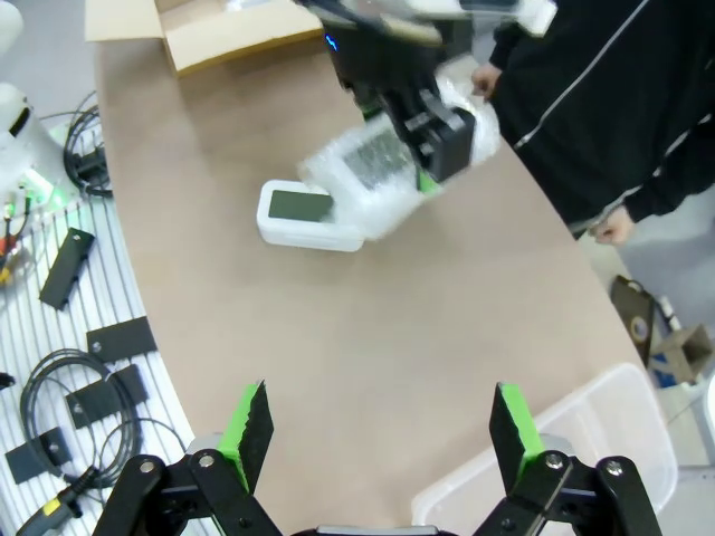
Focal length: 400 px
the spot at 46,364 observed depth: 53.9 centimetres.
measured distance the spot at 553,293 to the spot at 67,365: 76.4 centimetres.
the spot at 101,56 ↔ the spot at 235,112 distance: 36.8 centimetres.
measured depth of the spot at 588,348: 51.1 centimetres.
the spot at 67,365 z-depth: 53.3 centimetres.
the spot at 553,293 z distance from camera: 53.3 centimetres.
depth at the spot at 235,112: 58.0 centimetres.
